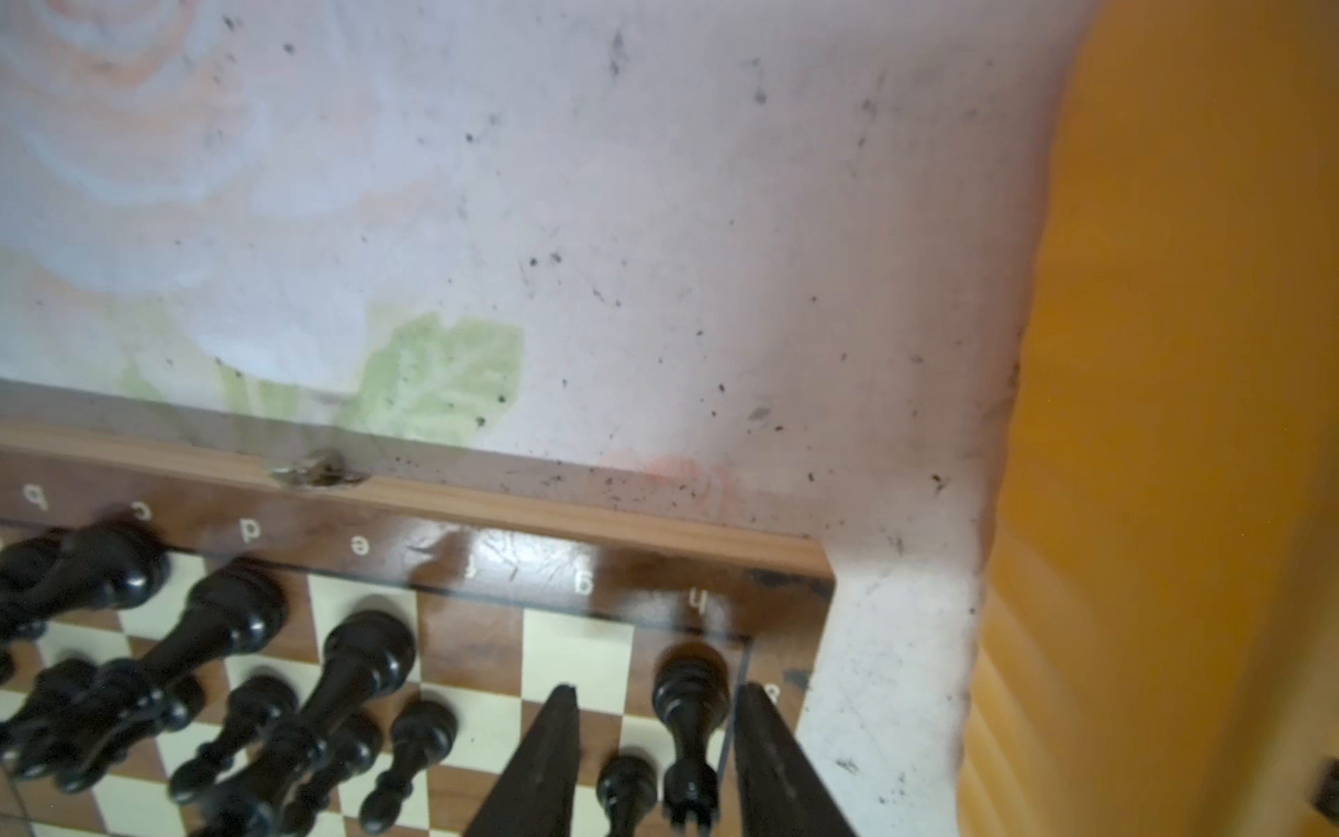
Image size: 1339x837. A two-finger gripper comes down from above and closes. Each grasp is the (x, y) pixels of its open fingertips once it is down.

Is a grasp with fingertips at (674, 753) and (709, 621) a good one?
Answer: Yes

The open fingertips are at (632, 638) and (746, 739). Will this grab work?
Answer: No

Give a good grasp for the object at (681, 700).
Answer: [[680, 746], [704, 627]]

